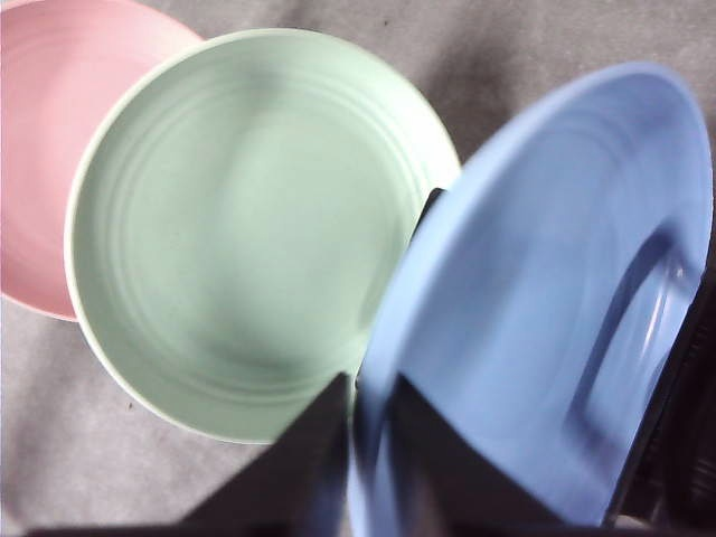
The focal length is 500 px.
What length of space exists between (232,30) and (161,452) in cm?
34.1

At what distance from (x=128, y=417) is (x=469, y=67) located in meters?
0.364

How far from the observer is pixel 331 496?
0.094 meters

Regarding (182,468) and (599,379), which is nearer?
(599,379)

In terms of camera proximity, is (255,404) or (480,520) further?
(255,404)

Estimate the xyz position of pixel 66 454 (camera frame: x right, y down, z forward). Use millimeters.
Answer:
(-253, 159, 427)

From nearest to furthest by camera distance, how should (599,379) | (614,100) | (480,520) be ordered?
(480,520) → (614,100) → (599,379)

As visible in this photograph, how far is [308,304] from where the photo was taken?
27.8 cm

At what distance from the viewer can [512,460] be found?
16.5 cm

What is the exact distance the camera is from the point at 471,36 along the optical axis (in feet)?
1.073

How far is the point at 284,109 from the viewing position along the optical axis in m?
0.251

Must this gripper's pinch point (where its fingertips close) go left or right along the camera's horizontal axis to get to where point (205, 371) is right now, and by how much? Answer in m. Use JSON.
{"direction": "left", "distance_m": 0.082}

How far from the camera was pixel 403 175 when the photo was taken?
27.4 centimetres

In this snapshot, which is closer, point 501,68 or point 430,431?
point 430,431

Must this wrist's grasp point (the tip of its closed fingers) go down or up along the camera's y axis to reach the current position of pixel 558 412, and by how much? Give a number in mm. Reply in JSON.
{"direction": "down", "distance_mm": 21}

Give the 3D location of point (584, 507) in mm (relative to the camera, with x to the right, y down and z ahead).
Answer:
(83, 92, 194)

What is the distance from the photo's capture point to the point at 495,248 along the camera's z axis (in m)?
0.139

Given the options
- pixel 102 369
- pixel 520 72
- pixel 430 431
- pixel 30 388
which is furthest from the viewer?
pixel 30 388

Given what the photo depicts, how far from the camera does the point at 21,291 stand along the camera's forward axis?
1.009 ft

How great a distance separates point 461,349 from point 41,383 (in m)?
0.455

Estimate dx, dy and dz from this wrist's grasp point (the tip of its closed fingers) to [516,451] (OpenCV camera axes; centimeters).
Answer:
(4.8, 3.1, 4.2)

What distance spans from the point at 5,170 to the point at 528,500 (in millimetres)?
354

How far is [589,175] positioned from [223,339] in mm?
191

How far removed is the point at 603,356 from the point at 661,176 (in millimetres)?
67

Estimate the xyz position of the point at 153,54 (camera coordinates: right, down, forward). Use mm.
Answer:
(-132, -132, 314)

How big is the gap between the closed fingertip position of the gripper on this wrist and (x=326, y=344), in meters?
0.160

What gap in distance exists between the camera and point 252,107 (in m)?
0.243
